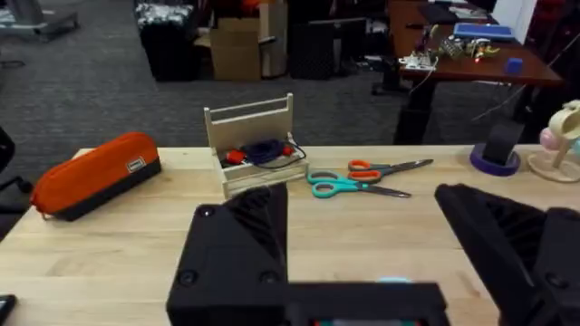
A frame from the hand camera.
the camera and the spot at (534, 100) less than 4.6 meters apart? yes
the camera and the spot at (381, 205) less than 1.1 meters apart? yes
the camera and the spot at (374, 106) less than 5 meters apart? yes
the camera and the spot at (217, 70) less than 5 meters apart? yes
